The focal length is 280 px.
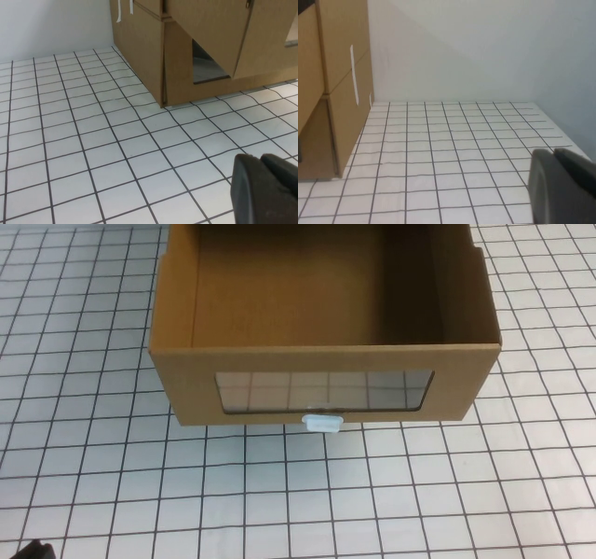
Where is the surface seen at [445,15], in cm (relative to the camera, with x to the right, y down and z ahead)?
(0.6, -24.2, 68.3)

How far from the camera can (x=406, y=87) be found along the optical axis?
76.3cm

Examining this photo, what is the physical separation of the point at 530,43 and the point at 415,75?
1.019ft

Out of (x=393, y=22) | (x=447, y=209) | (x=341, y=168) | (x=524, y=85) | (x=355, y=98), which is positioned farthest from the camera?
(x=524, y=85)

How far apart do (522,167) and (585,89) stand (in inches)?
16.41

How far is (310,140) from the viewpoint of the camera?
42.4 cm

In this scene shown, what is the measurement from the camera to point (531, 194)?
115 mm

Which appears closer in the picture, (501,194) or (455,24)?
(501,194)

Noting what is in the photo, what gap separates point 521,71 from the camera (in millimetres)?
761

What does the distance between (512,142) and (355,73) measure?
345 mm

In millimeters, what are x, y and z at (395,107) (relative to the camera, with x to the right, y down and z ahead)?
(-128, -20, 744)

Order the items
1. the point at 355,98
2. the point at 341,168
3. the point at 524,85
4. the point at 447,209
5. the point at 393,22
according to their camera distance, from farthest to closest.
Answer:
the point at 524,85
the point at 393,22
the point at 355,98
the point at 341,168
the point at 447,209

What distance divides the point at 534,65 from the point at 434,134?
13.66 inches

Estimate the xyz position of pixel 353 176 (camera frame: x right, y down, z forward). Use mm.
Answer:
(-149, 102, 469)

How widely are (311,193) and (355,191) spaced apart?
66 millimetres

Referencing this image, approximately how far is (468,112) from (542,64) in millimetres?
238

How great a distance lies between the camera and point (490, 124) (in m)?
0.665

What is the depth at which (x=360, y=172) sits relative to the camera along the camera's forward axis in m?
0.480

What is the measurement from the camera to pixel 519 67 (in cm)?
75.5

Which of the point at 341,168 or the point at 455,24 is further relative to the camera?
the point at 455,24

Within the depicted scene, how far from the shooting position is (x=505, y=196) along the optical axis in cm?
42.9

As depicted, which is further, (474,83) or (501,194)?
(474,83)

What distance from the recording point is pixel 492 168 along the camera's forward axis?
498 mm
